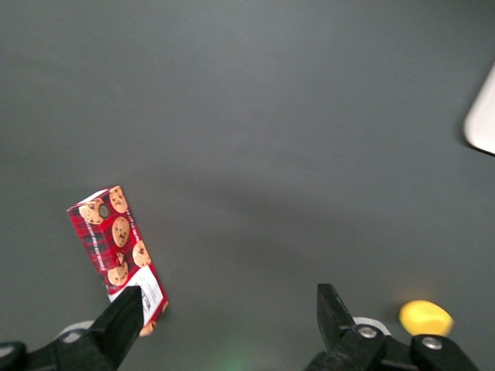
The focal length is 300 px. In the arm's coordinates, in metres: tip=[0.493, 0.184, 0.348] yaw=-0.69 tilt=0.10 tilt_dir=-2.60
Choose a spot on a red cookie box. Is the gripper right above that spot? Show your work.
Red cookie box: at (117, 249)
Spot straight below the gripper: (247, 168)
Gap right in the image ≈ -0.209 m
Gap up in the image ≈ -0.119 m
Image right, in the arm's axes = (cos(yaw), sin(yaw)) = (cos(-0.69), sin(-0.69)) = (0.771, -0.637)
Image up, in the arm's axes = (-sin(yaw), cos(yaw)) = (0.637, 0.771)
Move = gap right × image right + gap up × image up = -0.209 × (0.771, -0.637) + (-0.119) × (0.637, 0.771) = (-0.237, 0.041) m
Target = tip + move = (0.493, 0.184) + (-0.237, 0.041) = (0.256, 0.225) m
Length of the move = √((-0.237)² + 0.041²) = 0.241 m
Lined up (within 0.02 m)? 0.241 ≥ 0.02, so no
